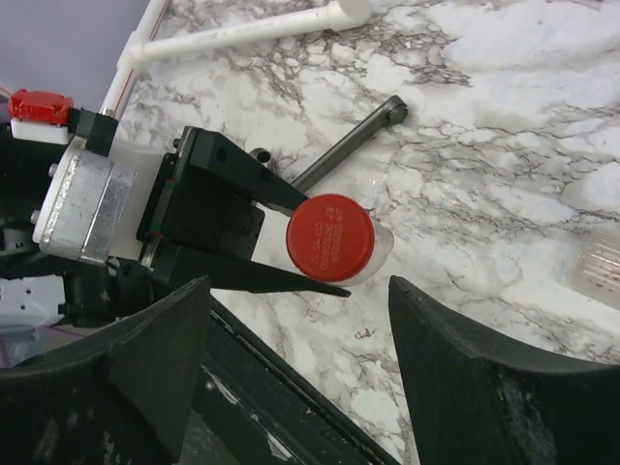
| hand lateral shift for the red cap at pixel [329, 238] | 13 mm to the right |
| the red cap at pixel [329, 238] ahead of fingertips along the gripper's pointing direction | 24 mm |
